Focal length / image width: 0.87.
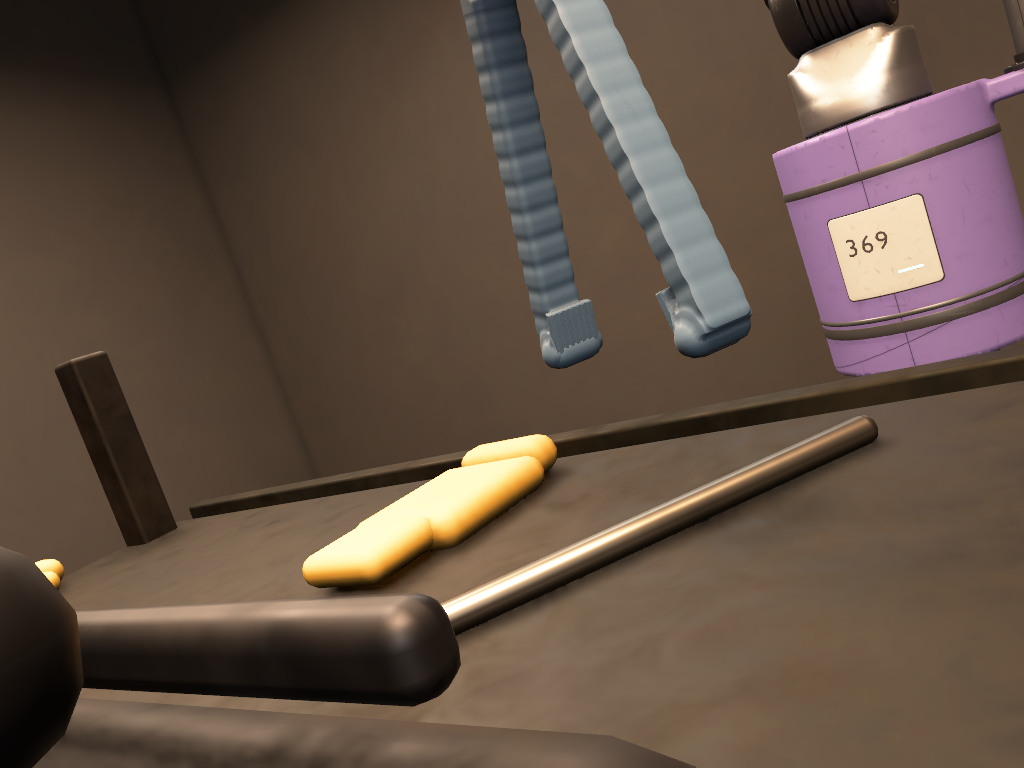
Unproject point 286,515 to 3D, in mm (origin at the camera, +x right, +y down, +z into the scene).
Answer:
(-294, 171, 1172)

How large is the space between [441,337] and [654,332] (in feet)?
2.511

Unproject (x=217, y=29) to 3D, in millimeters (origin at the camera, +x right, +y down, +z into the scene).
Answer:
(-1009, -1215, 3083)

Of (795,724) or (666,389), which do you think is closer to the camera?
(795,724)

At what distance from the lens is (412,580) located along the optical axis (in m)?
0.718

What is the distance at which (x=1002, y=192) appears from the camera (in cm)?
117.4

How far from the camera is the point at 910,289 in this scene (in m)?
1.181

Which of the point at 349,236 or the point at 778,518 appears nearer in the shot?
the point at 778,518

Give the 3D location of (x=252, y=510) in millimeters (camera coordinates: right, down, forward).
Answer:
(-375, 183, 1299)

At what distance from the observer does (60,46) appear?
3031 mm

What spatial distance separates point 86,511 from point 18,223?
92.6 centimetres

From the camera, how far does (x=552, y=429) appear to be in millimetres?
2785

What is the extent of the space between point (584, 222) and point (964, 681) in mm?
2227

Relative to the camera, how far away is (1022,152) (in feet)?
6.147

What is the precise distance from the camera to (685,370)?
8.090ft

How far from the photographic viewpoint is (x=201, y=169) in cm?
334.7

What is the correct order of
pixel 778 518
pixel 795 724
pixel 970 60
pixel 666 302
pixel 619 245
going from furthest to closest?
pixel 619 245 → pixel 970 60 → pixel 778 518 → pixel 666 302 → pixel 795 724

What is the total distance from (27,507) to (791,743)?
2809mm

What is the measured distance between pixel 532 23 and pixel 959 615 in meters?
2.285

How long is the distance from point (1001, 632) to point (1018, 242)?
97.8 cm

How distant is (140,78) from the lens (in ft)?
10.645

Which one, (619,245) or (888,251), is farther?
(619,245)

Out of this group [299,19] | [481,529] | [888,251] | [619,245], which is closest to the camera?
[481,529]
